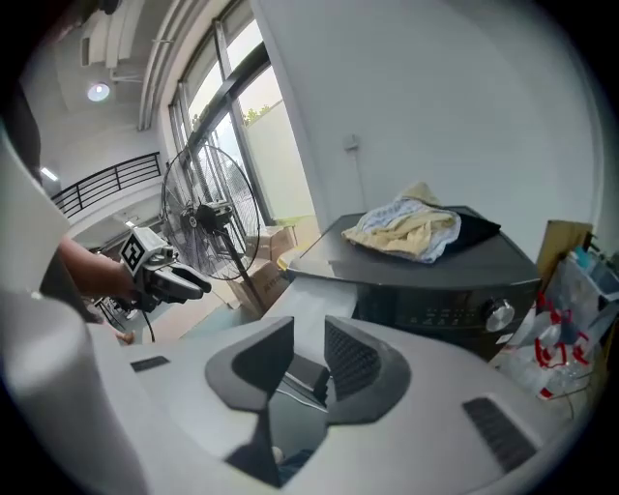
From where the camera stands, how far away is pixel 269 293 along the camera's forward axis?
1334mm

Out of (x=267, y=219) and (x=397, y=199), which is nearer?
(x=397, y=199)

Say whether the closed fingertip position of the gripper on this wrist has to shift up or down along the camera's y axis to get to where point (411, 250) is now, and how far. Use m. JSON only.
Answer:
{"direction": "up", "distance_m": 0.042}

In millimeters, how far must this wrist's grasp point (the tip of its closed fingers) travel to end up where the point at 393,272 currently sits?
232

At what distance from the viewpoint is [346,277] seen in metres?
0.29

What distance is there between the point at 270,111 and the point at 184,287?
1.78 m

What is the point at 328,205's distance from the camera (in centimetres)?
104.9

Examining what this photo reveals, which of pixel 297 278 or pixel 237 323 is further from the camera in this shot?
pixel 237 323

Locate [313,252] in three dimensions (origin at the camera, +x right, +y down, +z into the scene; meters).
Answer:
(0.014, 0.023, 0.443)

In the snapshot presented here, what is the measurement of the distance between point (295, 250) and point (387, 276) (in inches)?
38.67

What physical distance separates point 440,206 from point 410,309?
489 mm

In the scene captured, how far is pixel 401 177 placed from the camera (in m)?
0.71

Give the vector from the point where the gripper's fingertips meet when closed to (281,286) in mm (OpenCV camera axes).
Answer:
(-272, 370, 1331)

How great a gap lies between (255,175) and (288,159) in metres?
0.56

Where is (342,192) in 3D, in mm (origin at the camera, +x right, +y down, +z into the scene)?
(229, -357, 947)

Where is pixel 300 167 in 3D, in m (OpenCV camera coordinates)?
(-0.089, -0.771, 1.345)

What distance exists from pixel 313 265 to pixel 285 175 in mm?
1392

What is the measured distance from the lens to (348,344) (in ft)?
0.25

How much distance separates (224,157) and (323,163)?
67.60 inches

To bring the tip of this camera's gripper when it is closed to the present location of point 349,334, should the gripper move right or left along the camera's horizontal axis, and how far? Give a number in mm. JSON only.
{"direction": "right", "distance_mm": 31}

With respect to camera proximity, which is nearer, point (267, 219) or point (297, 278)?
point (297, 278)

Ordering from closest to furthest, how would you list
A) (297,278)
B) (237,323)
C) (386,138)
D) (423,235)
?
(423,235) → (297,278) → (386,138) → (237,323)

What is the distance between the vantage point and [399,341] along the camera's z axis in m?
0.06

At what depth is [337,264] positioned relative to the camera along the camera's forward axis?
0.35 metres

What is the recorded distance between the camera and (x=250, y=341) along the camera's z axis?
61mm

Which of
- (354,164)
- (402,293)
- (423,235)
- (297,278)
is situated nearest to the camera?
(402,293)

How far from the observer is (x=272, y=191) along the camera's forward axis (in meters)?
1.70
